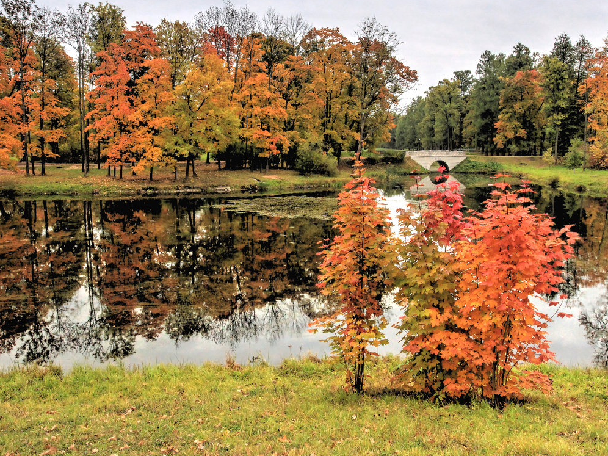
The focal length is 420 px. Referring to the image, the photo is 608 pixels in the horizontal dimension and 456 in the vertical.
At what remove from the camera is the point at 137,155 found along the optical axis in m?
36.5

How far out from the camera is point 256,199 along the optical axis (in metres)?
32.9

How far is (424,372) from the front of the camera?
21.4ft

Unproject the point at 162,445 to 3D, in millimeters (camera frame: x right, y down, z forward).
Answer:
(-1779, 2737, 5198)

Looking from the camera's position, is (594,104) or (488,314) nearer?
(488,314)

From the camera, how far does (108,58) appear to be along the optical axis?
33.6 meters

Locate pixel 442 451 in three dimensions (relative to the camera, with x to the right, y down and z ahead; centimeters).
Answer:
(158, 255, 489)

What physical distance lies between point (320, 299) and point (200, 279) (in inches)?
162

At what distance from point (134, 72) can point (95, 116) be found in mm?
5575

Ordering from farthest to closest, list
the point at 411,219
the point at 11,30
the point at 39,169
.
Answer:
the point at 39,169 > the point at 11,30 > the point at 411,219

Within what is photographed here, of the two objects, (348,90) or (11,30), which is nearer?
(11,30)

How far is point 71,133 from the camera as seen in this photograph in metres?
41.7

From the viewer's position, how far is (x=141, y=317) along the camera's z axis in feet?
34.2

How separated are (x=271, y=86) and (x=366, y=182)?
3782 cm

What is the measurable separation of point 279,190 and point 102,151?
1565cm

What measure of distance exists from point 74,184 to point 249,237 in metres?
22.5

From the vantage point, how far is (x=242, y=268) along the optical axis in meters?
14.7

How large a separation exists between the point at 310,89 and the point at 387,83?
9.51m

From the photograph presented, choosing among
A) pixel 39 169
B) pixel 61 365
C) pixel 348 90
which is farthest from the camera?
pixel 348 90

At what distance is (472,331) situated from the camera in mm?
6042

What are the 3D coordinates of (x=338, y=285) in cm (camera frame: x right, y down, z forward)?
(53, 90, 651)

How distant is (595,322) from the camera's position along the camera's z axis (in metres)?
10.4

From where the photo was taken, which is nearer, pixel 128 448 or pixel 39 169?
pixel 128 448
